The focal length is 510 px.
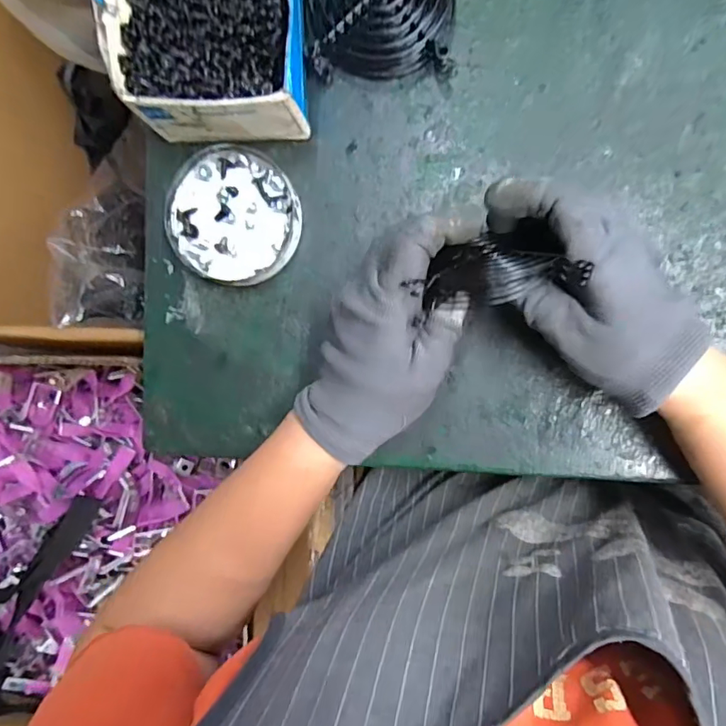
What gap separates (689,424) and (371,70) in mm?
289

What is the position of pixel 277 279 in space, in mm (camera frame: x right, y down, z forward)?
(-55, -55, 354)

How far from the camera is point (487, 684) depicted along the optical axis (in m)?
0.19

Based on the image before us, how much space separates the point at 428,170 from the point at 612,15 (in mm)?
146

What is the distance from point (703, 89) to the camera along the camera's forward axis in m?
0.30

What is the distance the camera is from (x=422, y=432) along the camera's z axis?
1.085ft

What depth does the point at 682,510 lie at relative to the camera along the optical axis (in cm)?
39.8

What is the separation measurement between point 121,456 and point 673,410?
1.685 feet

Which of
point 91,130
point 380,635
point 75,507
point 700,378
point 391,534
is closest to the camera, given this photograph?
point 380,635

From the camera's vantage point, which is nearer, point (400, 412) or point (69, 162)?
point (400, 412)

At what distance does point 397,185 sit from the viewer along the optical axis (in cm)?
33.6

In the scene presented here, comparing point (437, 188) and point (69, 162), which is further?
point (69, 162)

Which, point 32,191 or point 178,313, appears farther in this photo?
point 32,191

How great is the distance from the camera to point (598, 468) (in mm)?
307

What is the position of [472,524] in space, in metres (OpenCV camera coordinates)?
(0.073, 0.106, 0.318)

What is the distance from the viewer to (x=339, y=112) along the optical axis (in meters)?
0.34

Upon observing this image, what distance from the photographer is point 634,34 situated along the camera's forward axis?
0.31 m

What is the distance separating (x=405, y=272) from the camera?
26.0cm

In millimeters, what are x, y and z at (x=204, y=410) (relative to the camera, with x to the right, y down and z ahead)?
(-105, 34, 359)

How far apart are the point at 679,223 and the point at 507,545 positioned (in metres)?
0.23

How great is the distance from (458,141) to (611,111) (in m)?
0.10

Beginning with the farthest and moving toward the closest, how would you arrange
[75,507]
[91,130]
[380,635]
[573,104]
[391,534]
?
[91,130], [75,507], [391,534], [573,104], [380,635]

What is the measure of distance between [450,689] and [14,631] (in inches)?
20.92
